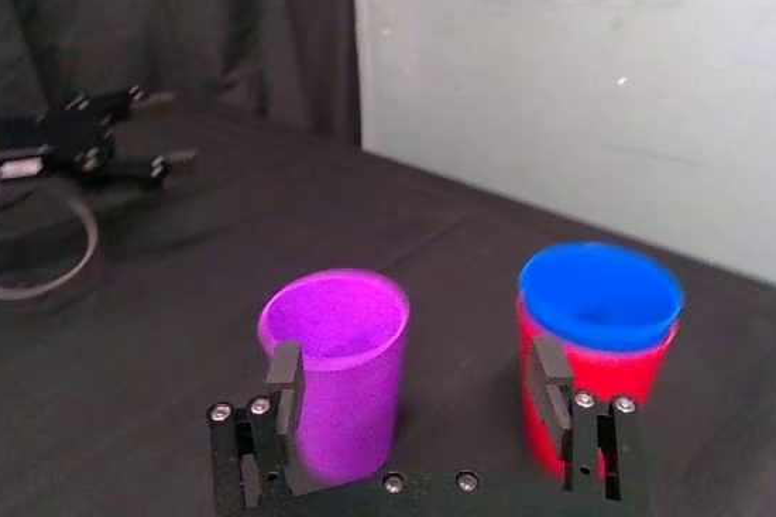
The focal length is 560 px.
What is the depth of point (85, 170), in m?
0.37
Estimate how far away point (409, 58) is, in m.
0.92
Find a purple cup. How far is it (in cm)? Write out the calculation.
Location: (349, 315)
Opposite edges: (317, 274), (384, 461)
Size in the image = sqrt((384 - 317)^2 + (461 - 274)^2) = 199 px
Actual size ≈ 9.4 cm
Distance from the camera = focal length * actual size / size in the image = 560 * 9.4 / 199 = 26.5 cm
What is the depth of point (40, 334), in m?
0.36
